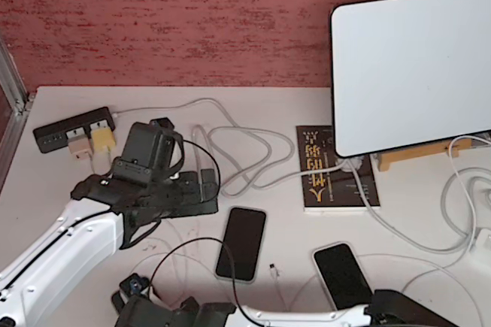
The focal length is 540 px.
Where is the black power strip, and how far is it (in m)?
(53, 137), 1.115 m
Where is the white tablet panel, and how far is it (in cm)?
(435, 66), 102.8 cm
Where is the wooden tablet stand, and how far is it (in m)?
(384, 161), 1.087 m
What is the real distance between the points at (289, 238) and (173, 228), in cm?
21.9
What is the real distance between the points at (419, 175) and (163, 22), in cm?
60.6
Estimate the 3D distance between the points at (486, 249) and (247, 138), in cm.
51.2
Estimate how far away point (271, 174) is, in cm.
109.7
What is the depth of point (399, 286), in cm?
94.2
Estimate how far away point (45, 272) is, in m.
0.504
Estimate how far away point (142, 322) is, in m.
0.659
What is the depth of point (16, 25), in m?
1.125
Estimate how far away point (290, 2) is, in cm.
107.7
